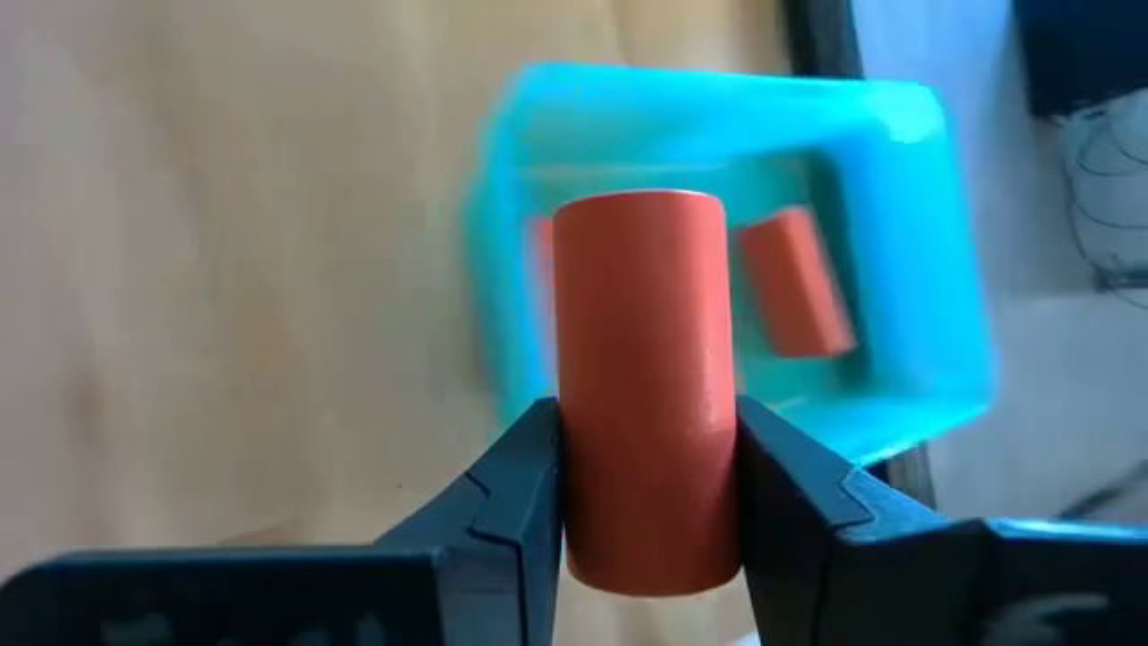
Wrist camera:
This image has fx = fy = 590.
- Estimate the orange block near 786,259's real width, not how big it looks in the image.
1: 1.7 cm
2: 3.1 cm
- 2
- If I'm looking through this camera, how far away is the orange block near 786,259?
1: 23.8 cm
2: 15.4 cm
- 1
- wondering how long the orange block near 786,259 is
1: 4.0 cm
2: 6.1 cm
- 2
